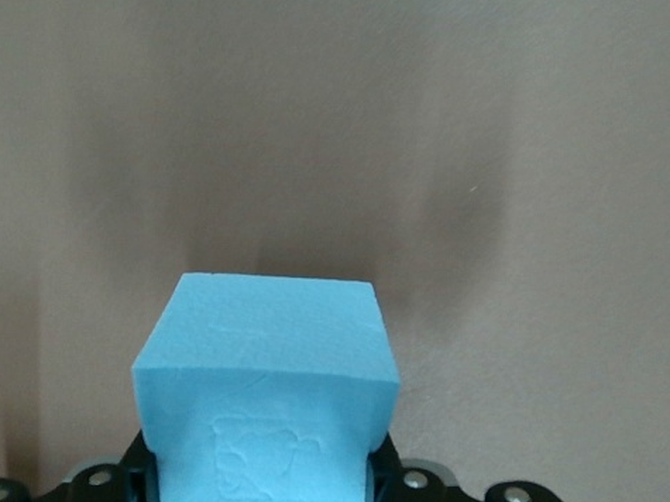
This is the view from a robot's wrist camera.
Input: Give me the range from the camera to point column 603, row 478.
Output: 19.2 cm
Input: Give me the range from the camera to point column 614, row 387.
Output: 18.5 cm
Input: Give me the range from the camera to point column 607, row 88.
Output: 16.7 cm
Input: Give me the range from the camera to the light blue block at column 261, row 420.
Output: 12.4 cm
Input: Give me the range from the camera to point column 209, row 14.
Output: 17.0 cm
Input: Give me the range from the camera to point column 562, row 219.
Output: 17.5 cm
